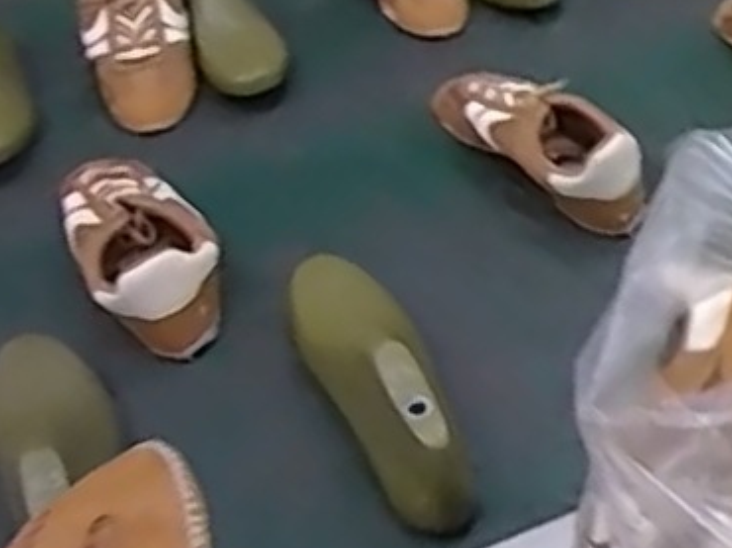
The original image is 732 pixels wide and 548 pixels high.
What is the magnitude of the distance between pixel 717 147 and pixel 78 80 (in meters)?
0.704

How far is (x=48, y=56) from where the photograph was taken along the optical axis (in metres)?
1.111

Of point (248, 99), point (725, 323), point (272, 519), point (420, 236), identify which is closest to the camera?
point (725, 323)

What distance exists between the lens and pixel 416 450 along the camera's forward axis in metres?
0.701

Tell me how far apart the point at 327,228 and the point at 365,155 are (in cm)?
8.0

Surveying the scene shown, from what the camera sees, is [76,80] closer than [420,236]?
No

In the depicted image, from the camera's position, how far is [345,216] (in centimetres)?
95.0

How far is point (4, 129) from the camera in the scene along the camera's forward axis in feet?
3.299

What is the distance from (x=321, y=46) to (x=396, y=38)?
0.078 meters

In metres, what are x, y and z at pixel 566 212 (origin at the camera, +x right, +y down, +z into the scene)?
(0.157, -0.048, 0.928)

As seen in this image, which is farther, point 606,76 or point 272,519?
point 606,76

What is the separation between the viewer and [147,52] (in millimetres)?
1067

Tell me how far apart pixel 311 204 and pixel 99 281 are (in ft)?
0.625

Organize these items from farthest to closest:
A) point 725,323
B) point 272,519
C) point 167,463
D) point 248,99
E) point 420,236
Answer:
point 248,99
point 420,236
point 272,519
point 725,323
point 167,463

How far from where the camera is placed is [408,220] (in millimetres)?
948

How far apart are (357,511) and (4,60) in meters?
0.567

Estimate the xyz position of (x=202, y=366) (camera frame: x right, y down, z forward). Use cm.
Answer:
(-11.4, 6.5, 84.9)

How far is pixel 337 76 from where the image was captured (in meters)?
1.075

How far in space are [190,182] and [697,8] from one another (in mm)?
513

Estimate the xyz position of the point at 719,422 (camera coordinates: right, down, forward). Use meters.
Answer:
(0.141, 0.059, 0.471)

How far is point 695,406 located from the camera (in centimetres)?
48.0

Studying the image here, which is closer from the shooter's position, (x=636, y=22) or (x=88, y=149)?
(x=88, y=149)

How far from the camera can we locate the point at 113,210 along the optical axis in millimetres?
874
